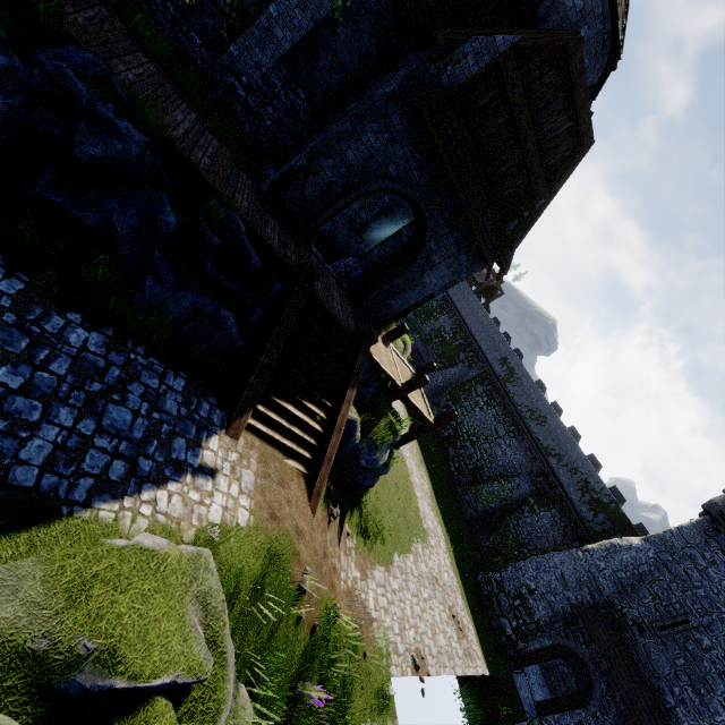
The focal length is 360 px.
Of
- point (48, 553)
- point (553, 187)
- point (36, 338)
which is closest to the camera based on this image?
point (48, 553)

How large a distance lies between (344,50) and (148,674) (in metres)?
14.7

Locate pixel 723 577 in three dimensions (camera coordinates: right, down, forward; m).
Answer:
(18.82, 11.20, 18.91)

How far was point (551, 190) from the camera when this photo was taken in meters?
11.9

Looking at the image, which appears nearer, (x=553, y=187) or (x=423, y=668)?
(x=553, y=187)

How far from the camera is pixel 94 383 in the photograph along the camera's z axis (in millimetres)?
5520

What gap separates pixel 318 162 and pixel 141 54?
4.44 m

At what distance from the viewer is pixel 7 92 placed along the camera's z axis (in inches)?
206

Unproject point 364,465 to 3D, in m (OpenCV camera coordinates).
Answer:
(0.05, 3.31, 11.69)

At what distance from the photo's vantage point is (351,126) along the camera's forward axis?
973 centimetres

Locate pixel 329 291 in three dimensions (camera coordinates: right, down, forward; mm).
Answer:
(-1065, -2257, 11555)

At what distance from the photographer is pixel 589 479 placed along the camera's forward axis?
26.8 m

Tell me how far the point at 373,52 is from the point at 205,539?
13729mm

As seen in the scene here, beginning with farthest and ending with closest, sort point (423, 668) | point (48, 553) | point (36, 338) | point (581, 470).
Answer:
point (581, 470) → point (423, 668) → point (36, 338) → point (48, 553)

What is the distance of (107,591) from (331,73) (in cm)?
1378

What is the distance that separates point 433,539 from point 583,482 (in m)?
14.3

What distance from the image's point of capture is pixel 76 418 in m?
5.04

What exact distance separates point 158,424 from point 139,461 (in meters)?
0.76

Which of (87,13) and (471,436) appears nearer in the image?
(87,13)

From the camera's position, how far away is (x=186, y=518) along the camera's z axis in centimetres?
573

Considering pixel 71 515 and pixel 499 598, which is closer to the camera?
pixel 71 515

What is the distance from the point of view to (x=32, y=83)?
5.27 metres

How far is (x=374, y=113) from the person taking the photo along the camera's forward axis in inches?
378
